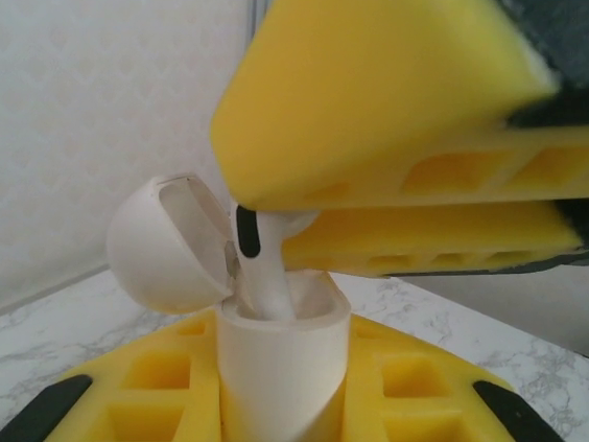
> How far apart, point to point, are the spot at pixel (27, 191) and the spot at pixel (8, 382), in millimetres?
237
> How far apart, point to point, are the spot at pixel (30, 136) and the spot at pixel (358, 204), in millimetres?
574
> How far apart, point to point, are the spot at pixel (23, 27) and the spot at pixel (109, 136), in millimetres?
176
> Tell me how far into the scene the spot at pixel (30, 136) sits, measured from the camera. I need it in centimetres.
49.8
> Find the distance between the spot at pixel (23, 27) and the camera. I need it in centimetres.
44.8
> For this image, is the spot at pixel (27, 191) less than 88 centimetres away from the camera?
yes
